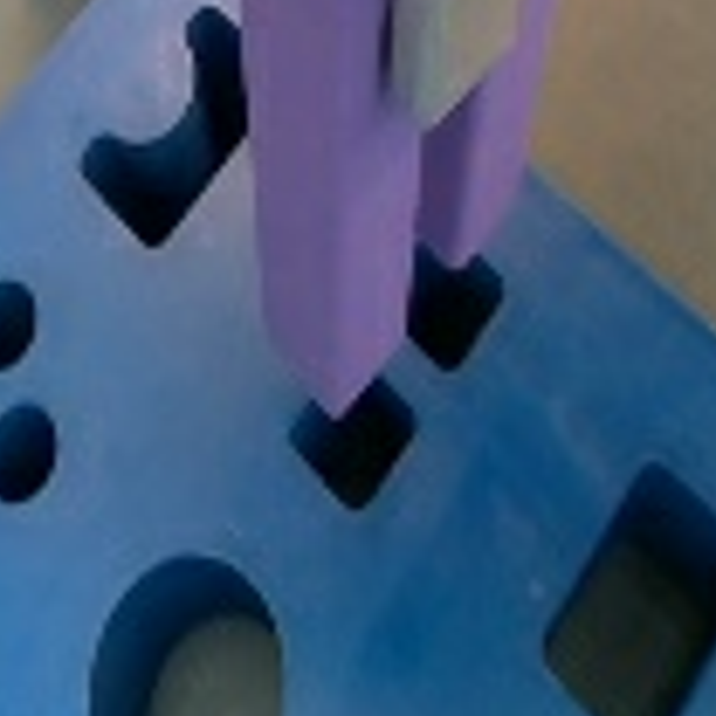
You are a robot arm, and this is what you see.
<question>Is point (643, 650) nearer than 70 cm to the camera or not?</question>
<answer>Yes.</answer>
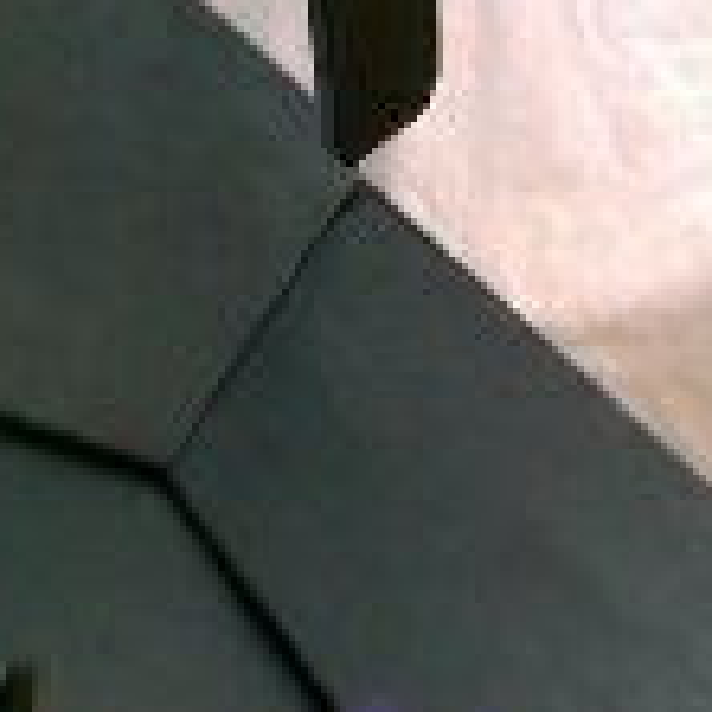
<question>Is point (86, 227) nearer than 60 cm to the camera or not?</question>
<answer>Yes.</answer>
